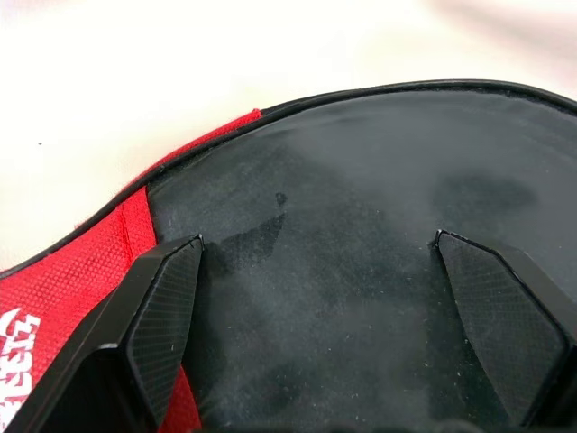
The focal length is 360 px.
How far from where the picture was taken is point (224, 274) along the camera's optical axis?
0.332 ft

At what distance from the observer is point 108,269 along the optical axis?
0.303 feet

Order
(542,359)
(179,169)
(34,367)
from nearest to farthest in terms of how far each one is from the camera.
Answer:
1. (542,359)
2. (34,367)
3. (179,169)

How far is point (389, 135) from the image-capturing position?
0.13m

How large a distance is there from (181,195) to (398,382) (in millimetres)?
80

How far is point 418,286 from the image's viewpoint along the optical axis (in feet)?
0.32

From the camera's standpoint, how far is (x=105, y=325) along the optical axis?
60mm

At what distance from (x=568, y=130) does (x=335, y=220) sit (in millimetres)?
93

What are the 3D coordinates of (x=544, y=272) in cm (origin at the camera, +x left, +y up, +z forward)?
(-5.2, -1.1, 7.0)

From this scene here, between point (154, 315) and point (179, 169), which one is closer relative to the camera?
point (154, 315)

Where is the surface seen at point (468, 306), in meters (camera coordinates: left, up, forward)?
(-0.045, -0.022, 0.086)

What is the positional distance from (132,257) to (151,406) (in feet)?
0.14

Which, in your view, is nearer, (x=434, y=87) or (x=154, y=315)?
(x=154, y=315)

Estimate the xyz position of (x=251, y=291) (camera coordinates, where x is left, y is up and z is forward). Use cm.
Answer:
(0.9, -2.1, 9.8)

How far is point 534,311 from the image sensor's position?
0.209 feet

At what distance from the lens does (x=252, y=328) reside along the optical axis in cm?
9.2

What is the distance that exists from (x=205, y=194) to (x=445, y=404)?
0.278 feet

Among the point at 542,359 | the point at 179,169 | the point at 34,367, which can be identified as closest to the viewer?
the point at 542,359

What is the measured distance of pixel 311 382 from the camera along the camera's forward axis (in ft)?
0.28

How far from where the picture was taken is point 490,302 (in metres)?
0.08

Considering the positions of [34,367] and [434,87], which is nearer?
[34,367]

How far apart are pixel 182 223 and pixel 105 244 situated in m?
0.02

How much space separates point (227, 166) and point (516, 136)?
103 mm
